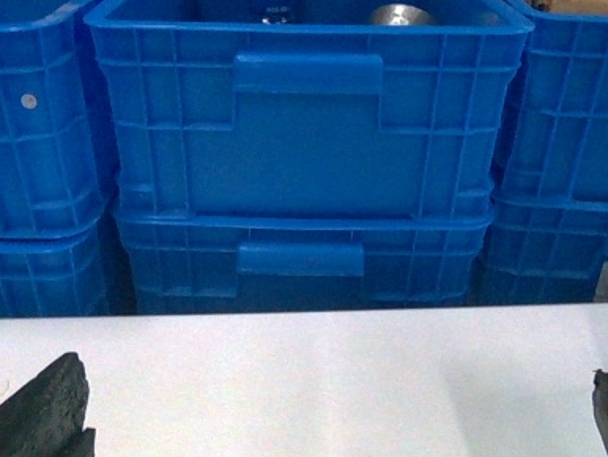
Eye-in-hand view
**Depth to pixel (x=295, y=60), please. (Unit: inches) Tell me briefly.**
The distance between the lens and pixel (x=295, y=60) is 17.0 in.

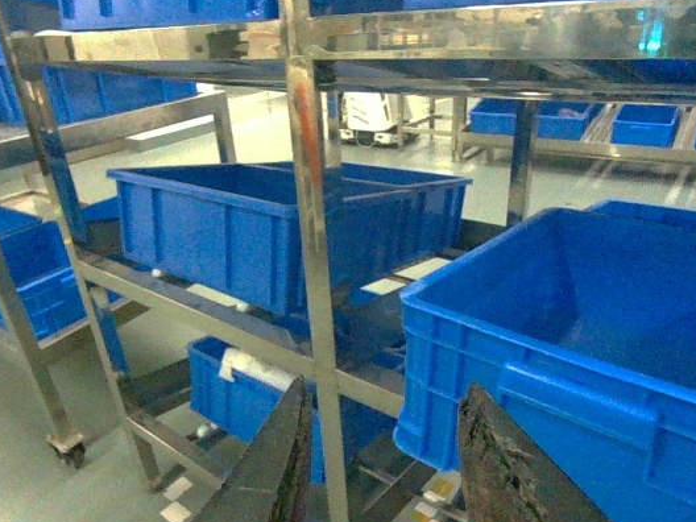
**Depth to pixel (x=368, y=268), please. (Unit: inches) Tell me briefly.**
The distance between the lens and pixel (x=368, y=268) is 38.0 in.

